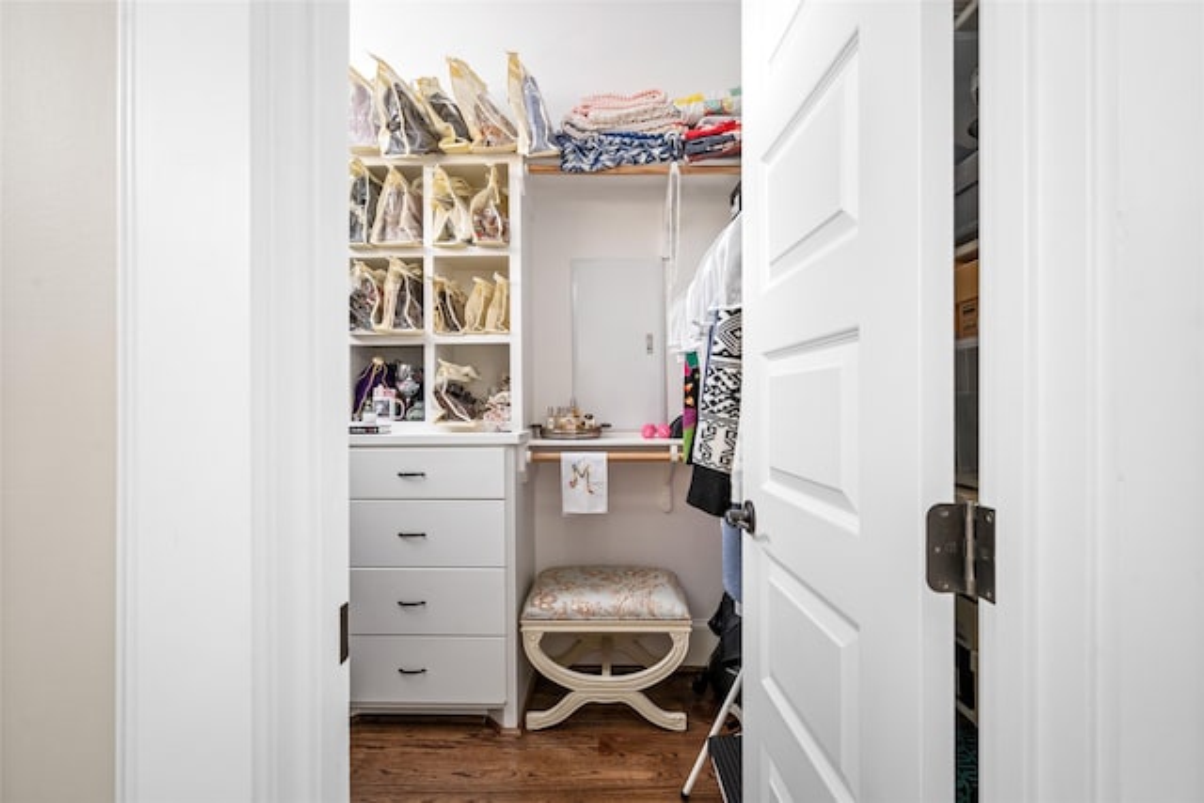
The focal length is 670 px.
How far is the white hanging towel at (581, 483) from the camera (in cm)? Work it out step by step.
Edge pixels: (584, 452), (584, 514)
Physical size: about 22.4 cm
Size in the image = 514 - 452 = 62 px
Distance = focal length * physical size / size in the image = 670 * 22.4 / 62 = 242.1 cm
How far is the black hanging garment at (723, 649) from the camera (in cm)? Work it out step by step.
Edge pixels: (734, 600), (711, 698)
Physical size: about 36.7 cm
Size in the image = sqrt((734 - 711)^2 + (698 - 600)^2) = 101 px
Distance = focal length * physical size / size in the image = 670 * 36.7 / 101 = 243.5 cm
